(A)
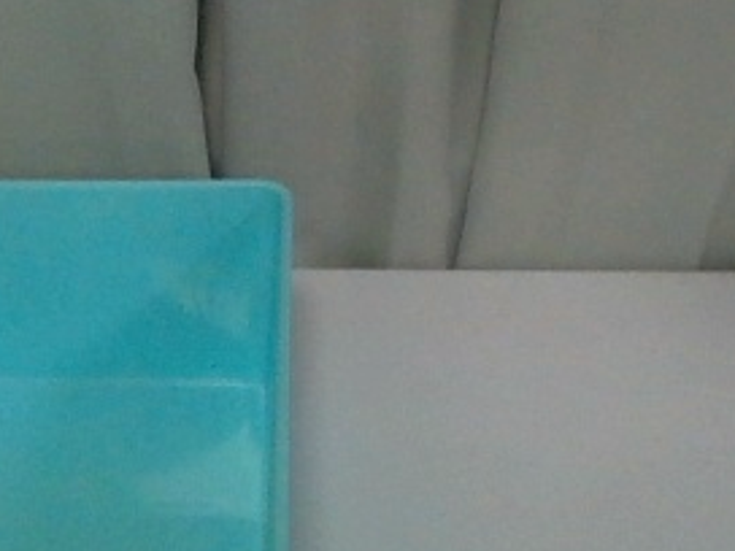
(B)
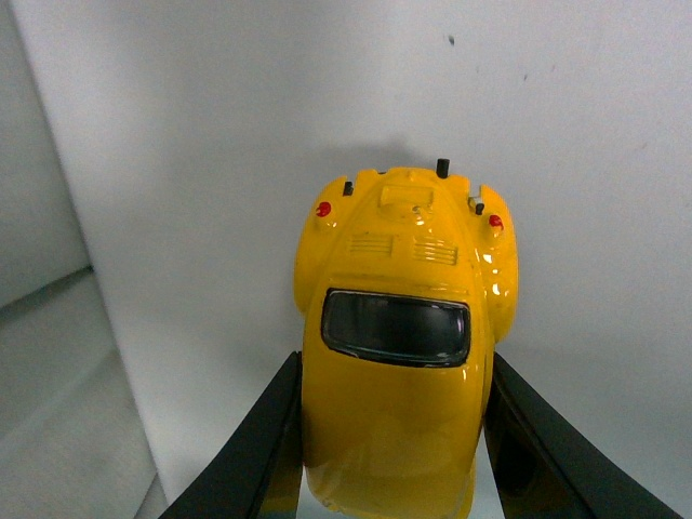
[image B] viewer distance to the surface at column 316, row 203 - 9 cm
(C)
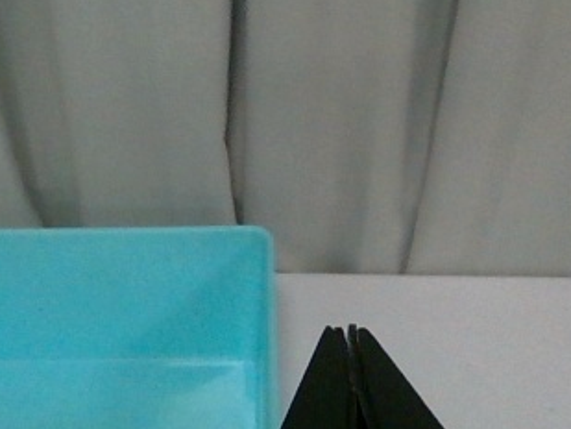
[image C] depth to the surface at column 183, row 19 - 41 cm
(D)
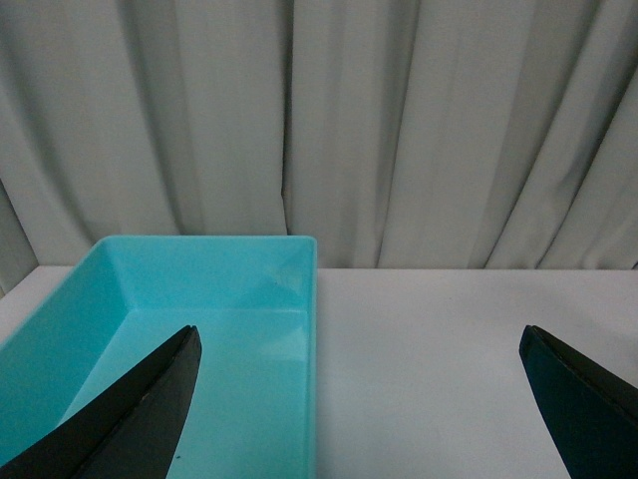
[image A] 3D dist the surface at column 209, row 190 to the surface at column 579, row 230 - 21 cm
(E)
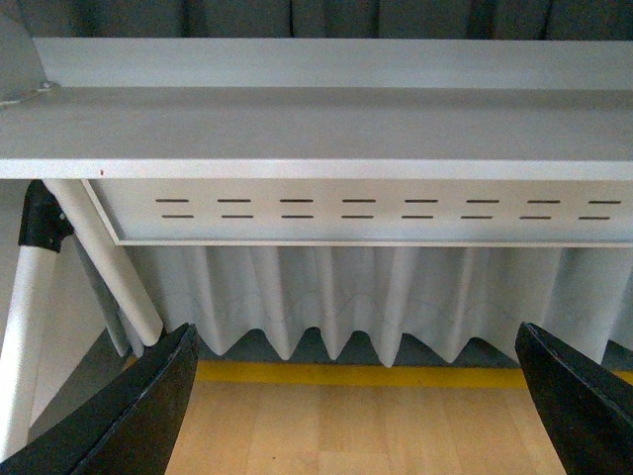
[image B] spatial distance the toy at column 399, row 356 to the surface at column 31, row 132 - 13 cm
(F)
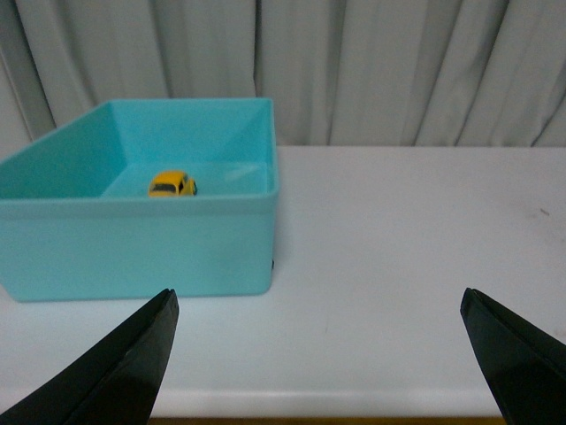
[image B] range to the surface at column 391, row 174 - 9 cm
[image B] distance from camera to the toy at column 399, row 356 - 7 cm
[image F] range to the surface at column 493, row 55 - 56 cm
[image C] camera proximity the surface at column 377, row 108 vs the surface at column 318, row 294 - the surface at column 377, row 108
